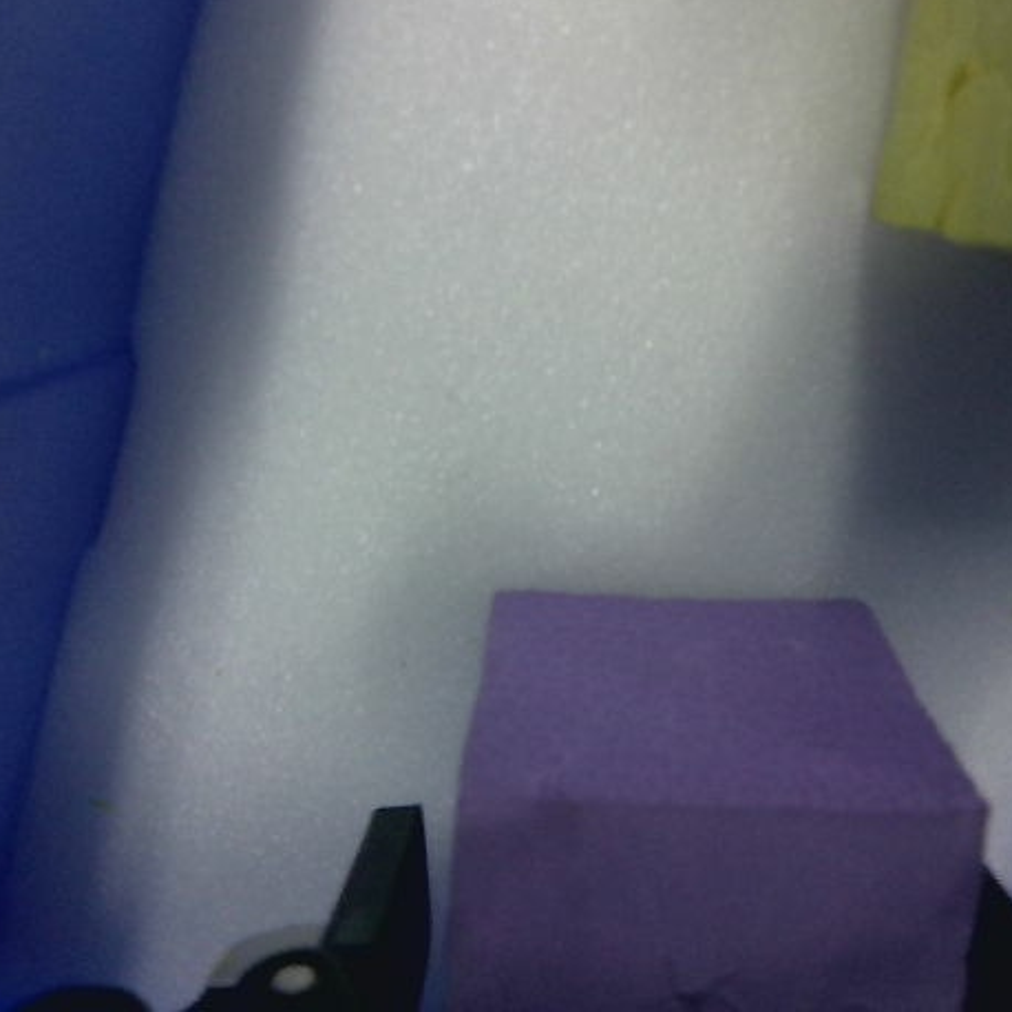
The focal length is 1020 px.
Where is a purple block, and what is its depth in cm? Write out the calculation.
Location: (710, 803)
Opposite edges: (458, 801), (984, 816)
Apparent span = √((984 - 458)² + (816 - 801)²) = 526 px
True span ≈ 5.8 cm
Depth = focal length · true span / apparent span = 1020 · 5.8 / 526 = 11.2 cm
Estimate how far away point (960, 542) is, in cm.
16.6
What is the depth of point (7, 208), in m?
0.119
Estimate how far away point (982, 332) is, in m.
0.157
